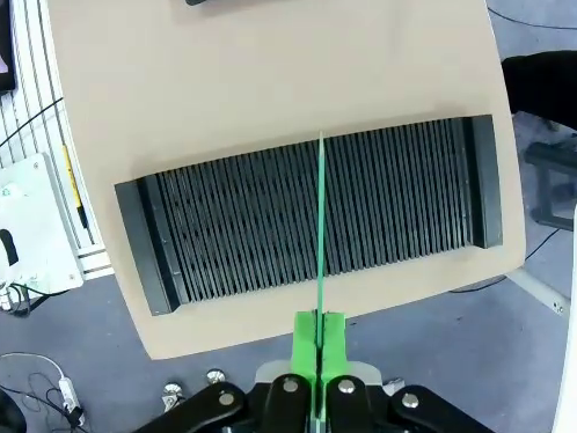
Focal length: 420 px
Give me the range from the camera to the point at (275,53).

It's 501 millimetres away.

Check: the point at (175,402) nearer than 3000 millimetres to camera? Reply YES or NO.

YES

Please compute the straight-line distance between the point at (175,402) and the point at (218,221).

About 1328 millimetres apart.

How far off is the point at (218,221) from whoever took this picture?

526 millimetres or so.

Not the pixel distance, the real one: how far is the point at (275,53) from the point at (495,92)?

roughly 311 millimetres

What's the camera depth reading for the point at (495,92)?

517 millimetres or so.

What's the camera depth reading for the point at (308,138)?

Depth: 527 millimetres.

